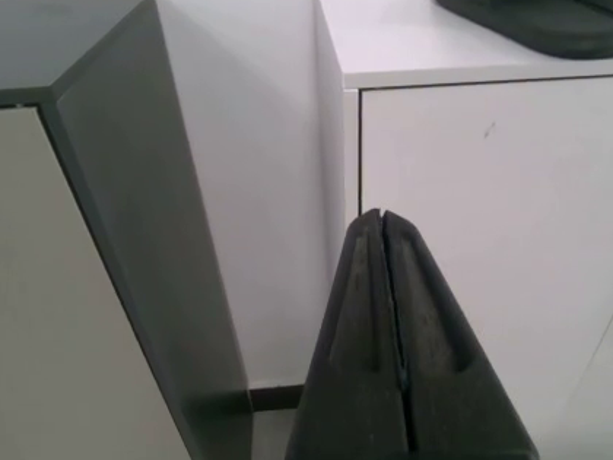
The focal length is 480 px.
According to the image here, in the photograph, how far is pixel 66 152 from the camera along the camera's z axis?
343mm

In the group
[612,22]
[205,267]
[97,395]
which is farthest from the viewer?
[205,267]

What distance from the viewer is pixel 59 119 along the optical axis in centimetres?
33.2

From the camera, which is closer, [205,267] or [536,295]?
[536,295]

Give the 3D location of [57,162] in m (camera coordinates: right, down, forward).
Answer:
(-0.170, -0.046, 0.343)

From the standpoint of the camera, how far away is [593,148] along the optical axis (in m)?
0.343

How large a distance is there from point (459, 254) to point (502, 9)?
196mm

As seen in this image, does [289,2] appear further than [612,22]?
Yes

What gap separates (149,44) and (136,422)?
1.292 feet

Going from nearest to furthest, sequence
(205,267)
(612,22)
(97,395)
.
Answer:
(612,22) → (97,395) → (205,267)

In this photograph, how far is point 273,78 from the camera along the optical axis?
1.907 feet

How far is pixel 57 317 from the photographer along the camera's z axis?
41.8 cm

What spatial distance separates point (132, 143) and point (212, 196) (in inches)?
8.86

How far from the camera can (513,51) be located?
33.6 centimetres

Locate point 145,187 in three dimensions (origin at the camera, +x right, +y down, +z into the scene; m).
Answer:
(-0.153, -0.040, 0.473)

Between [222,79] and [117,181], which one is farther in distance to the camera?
[222,79]

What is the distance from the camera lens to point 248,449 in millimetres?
858

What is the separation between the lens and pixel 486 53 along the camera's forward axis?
336 millimetres

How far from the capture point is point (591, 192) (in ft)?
1.190

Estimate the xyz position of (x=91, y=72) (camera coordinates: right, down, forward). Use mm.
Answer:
(-163, -120, 382)

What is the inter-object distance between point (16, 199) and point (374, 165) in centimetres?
25.7

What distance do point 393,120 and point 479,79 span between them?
6.5 centimetres

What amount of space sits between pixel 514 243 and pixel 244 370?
2.052 feet
